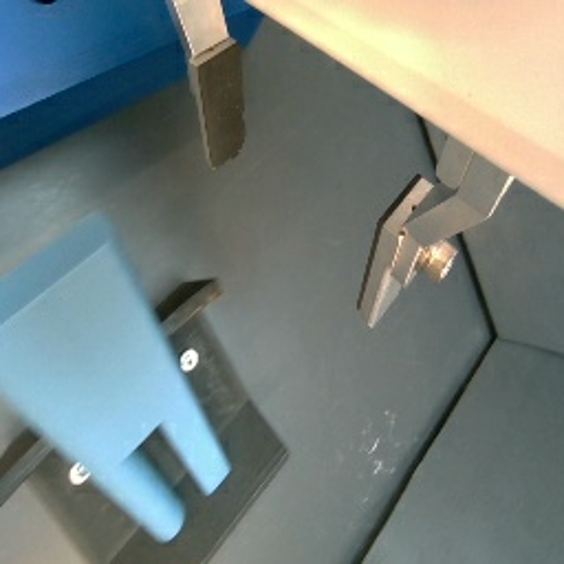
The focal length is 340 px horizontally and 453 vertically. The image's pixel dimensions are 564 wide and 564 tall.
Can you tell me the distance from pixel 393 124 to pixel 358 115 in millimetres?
41

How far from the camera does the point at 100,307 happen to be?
4.67 inches

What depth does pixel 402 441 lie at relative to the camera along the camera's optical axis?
31.7cm

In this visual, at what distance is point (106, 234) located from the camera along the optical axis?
4.50 inches

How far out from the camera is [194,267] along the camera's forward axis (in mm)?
235

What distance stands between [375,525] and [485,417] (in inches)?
5.30

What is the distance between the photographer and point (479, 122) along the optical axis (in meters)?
0.065

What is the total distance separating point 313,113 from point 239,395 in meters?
0.177

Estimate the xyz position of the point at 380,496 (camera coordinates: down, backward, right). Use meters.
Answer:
(0.144, -0.305, 0.093)

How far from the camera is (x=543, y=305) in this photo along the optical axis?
0.345 metres

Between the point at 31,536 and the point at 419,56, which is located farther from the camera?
the point at 31,536

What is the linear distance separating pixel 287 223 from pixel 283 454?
12.7cm

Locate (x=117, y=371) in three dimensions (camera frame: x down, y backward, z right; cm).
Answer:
(2.6, -13.4, -6.2)

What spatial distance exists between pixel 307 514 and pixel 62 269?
235 millimetres

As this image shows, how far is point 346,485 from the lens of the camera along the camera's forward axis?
28.9cm

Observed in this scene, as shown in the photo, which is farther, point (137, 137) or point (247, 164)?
point (247, 164)

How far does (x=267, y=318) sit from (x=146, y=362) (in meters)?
0.127

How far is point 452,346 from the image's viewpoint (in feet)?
1.150

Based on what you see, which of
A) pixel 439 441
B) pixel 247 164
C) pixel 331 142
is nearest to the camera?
pixel 247 164

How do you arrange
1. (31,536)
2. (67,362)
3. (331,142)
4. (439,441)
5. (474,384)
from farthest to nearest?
(474,384)
(439,441)
(331,142)
(31,536)
(67,362)

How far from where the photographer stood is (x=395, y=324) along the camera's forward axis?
316mm

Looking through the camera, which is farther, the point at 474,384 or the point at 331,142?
the point at 474,384

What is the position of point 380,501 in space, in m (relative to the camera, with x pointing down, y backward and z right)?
(0.147, -0.305, 0.093)
